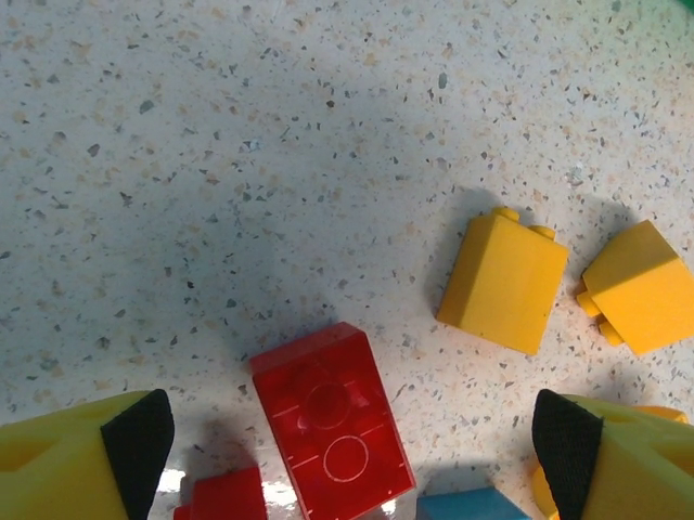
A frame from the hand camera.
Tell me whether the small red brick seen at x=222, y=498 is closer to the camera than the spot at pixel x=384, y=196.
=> Yes.
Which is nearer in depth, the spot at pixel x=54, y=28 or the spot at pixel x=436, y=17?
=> The spot at pixel x=54, y=28.
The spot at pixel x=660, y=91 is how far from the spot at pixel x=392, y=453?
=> 17.7 centimeters.
